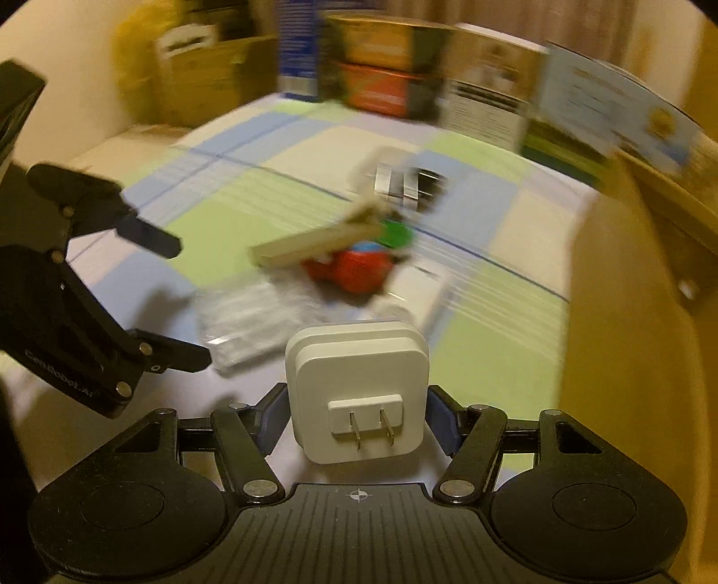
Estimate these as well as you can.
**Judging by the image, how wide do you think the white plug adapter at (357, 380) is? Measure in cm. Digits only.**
5.0

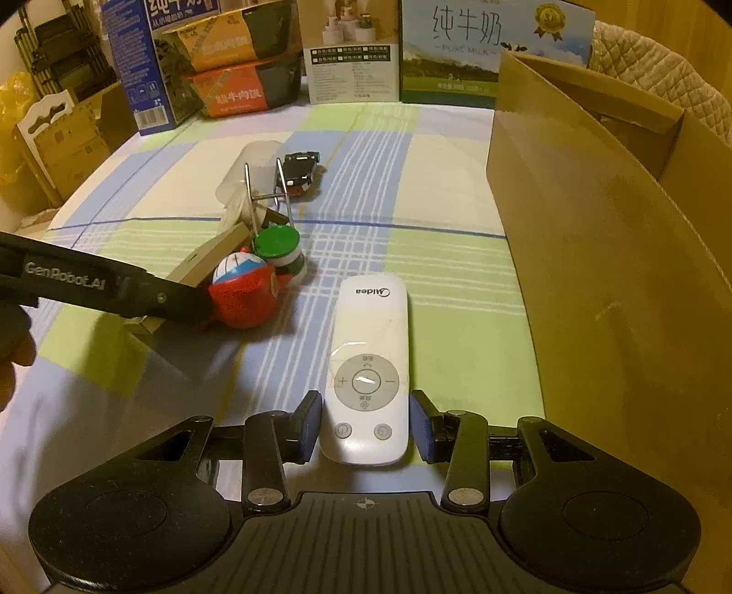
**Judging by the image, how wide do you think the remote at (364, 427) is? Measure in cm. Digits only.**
3.6

